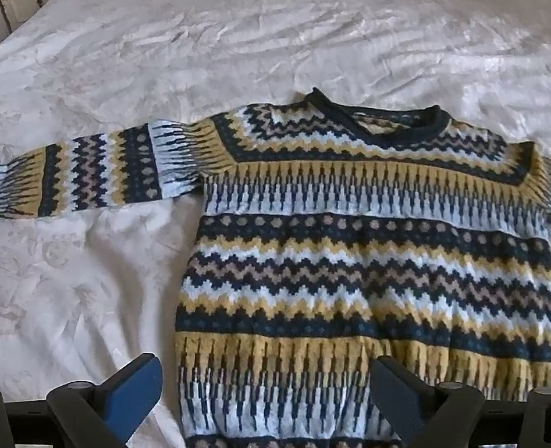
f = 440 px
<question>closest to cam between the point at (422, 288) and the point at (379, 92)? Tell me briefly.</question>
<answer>The point at (422, 288) is closer to the camera.</answer>
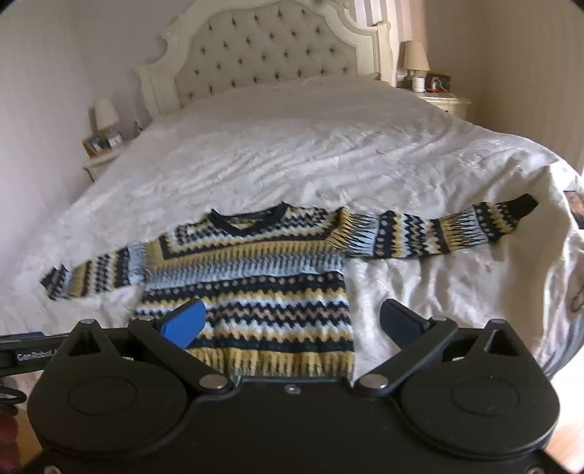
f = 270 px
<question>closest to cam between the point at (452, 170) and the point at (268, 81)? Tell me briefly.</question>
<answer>The point at (452, 170) is closer to the camera.</answer>
